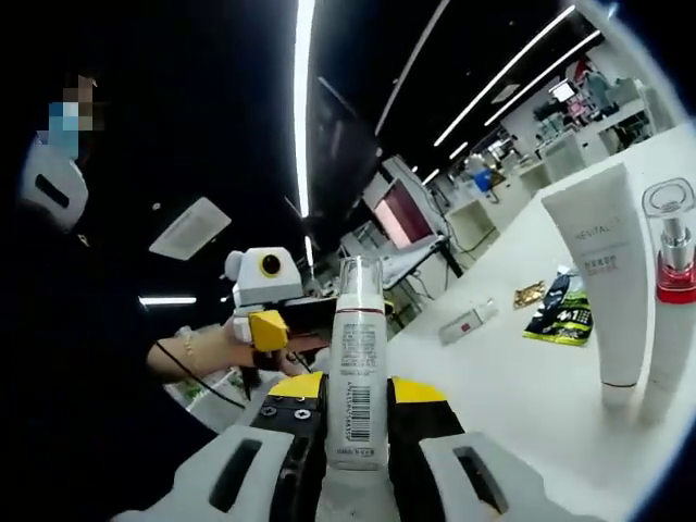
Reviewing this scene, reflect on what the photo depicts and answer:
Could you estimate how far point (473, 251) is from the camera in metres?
3.428

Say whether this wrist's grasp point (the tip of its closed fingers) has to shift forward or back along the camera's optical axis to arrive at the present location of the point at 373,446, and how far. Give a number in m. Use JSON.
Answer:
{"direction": "back", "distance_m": 0.050}

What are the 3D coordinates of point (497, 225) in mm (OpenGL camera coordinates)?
(1827, 626, -2678)

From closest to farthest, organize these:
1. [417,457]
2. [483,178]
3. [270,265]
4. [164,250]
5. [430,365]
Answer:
1. [417,457]
2. [270,265]
3. [430,365]
4. [164,250]
5. [483,178]

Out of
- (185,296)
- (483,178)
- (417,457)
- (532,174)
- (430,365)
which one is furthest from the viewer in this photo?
(185,296)

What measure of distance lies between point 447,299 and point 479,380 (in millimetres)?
359

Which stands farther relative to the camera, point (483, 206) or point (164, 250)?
point (483, 206)

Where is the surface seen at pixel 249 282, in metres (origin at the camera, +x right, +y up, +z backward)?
(-0.119, -0.011, -0.224)

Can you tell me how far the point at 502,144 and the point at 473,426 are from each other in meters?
5.954

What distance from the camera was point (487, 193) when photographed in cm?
252.3

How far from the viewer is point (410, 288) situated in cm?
186.4

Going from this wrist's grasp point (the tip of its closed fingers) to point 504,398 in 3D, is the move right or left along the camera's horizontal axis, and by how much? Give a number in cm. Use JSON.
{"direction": "right", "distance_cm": 15.3}

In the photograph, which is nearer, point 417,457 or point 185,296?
point 417,457

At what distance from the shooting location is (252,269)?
9.03 inches

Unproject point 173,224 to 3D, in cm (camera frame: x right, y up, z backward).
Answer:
(-211.9, 53.4, -190.1)

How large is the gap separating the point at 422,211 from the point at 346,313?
0.664 m

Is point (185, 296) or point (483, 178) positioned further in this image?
point (185, 296)

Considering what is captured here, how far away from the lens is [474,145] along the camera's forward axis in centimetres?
448.1

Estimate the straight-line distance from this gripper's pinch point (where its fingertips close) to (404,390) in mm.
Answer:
39

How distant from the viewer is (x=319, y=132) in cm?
77.7

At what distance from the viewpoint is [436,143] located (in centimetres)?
475.7

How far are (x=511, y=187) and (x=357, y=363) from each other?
284.5 centimetres

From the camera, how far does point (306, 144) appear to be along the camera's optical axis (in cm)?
239.5

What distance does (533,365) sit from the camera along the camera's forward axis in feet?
0.671

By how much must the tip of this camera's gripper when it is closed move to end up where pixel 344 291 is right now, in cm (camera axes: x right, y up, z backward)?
(-2.1, 4.4, -0.2)

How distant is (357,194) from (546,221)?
0.684 meters

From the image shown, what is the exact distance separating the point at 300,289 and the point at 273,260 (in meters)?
0.047
